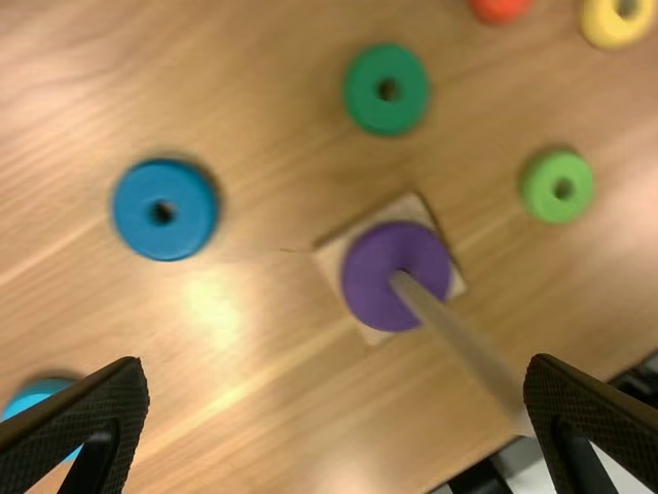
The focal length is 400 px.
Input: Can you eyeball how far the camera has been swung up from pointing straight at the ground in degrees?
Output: about 15 deg
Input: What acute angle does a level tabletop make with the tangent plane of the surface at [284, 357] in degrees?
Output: about 0 deg
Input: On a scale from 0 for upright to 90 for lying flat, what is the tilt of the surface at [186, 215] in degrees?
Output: about 88 deg
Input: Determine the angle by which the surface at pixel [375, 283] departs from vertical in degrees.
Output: about 88 deg
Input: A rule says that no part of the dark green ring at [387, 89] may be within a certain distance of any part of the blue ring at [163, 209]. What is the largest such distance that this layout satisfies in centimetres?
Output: about 10.0 cm
